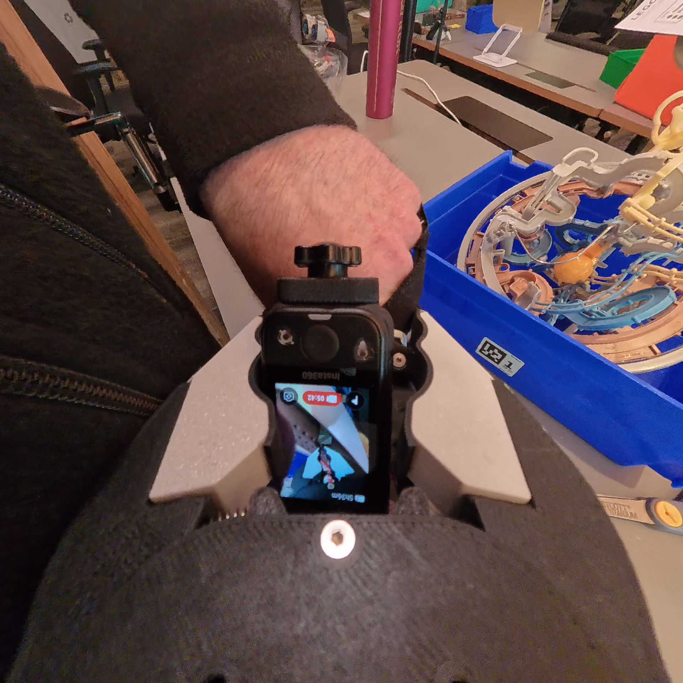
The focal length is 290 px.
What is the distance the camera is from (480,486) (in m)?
0.062

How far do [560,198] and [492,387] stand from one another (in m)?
0.282

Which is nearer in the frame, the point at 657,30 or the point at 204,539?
the point at 204,539

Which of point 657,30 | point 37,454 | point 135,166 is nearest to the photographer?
point 37,454

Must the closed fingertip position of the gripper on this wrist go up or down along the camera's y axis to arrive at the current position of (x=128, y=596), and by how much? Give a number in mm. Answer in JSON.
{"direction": "down", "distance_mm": 53}

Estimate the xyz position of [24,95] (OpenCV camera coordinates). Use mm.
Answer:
(-109, -84, 98)

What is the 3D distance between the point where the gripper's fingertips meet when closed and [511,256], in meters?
0.246

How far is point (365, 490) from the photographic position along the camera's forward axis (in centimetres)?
9.0

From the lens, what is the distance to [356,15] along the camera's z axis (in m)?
2.443

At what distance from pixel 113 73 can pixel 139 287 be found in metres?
3.940

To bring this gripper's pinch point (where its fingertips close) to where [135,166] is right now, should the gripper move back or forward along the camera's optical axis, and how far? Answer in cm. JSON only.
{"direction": "forward", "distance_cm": 226.4}

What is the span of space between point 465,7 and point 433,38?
3.318 ft

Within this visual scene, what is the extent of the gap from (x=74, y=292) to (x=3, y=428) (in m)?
0.050

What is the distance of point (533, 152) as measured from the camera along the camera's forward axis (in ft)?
1.762

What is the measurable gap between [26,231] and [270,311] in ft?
0.270

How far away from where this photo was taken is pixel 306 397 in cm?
8.8

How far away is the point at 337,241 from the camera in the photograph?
0.413 ft

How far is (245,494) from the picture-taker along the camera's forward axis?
6.8cm

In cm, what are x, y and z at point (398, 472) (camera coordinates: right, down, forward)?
(1.8, 4.0, 8.9)

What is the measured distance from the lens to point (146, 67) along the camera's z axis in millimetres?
120

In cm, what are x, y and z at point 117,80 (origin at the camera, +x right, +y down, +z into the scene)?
(-194.6, -227.2, 249.5)

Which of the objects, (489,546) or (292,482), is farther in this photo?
(292,482)

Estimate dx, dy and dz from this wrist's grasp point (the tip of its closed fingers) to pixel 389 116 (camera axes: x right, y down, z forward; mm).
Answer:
(105, -482, 481)

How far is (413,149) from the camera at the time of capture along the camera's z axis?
55.7 centimetres

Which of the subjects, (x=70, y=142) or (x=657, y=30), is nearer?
(x=70, y=142)

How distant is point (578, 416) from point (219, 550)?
299mm

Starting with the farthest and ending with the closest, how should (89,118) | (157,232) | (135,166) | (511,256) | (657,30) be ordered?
(135,166)
(157,232)
(89,118)
(657,30)
(511,256)
